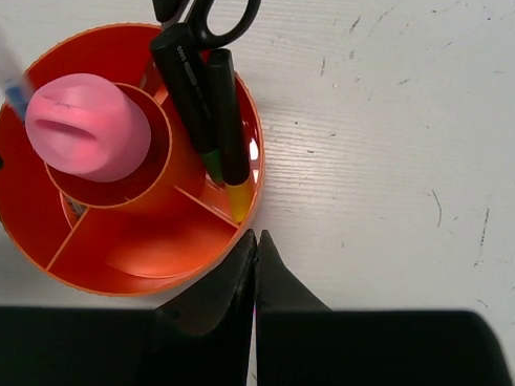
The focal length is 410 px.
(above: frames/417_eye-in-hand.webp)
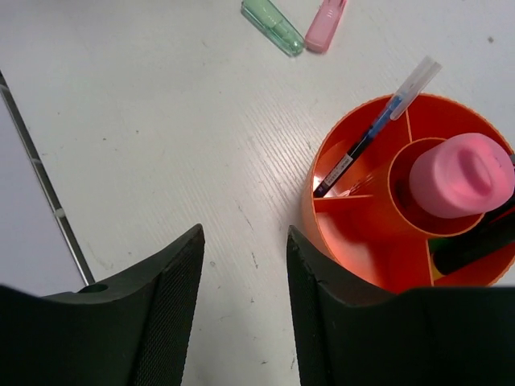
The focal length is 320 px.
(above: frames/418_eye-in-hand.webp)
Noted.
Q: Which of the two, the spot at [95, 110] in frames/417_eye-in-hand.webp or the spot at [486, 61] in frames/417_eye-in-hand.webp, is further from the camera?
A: spot at [486, 61] in frames/417_eye-in-hand.webp
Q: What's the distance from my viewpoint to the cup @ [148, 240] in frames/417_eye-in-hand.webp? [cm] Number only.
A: 28.6
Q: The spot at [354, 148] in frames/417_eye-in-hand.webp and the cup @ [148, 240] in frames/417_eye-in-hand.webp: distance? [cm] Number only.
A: 16.6
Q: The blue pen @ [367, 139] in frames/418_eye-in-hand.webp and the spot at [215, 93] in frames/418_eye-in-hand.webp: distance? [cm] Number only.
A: 17.3
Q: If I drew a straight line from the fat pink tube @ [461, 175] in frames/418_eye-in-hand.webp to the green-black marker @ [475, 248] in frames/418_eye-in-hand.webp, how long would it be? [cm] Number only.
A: 8.6
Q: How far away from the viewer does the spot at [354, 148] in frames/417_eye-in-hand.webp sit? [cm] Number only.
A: 31.3
